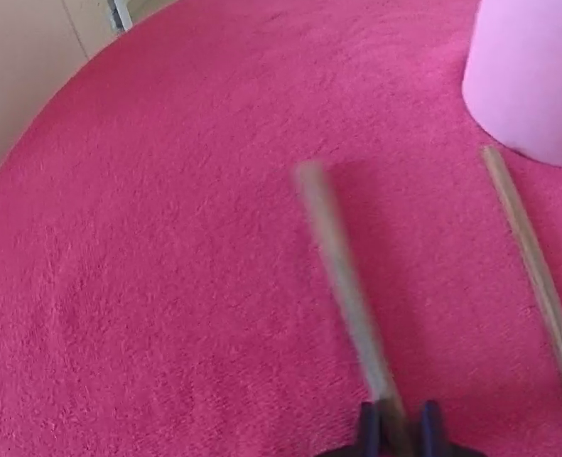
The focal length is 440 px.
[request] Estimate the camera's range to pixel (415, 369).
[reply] 11.8 cm
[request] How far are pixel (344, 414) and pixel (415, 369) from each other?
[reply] 2.5 cm
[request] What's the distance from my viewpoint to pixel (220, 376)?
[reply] 12.7 cm
